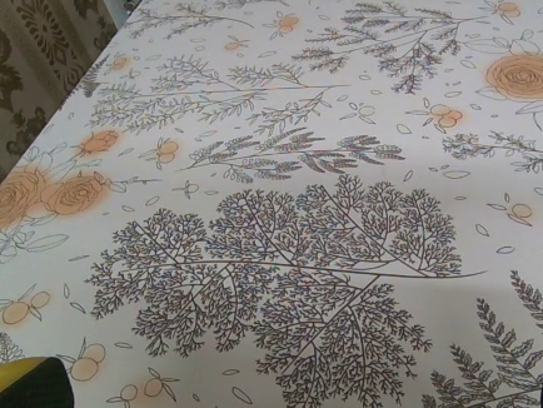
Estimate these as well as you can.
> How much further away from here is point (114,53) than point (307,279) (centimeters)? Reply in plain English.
The depth of point (114,53) exceeds that of point (307,279) by 15.3 centimetres.
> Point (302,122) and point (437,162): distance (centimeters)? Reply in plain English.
Between point (302,122) and point (437,162), the distance is 7.5 centimetres.
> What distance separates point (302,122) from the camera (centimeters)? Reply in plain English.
Point (302,122) sits 25.9 centimetres from the camera.
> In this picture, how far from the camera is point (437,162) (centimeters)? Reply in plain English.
Point (437,162) lies at roughly 22.1 centimetres from the camera.
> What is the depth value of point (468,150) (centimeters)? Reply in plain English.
In this image, the depth of point (468,150) is roughly 22.2 centimetres.
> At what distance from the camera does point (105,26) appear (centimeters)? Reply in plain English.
From the lens, point (105,26) is about 46.0 centimetres away.
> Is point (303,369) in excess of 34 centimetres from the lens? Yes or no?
No.
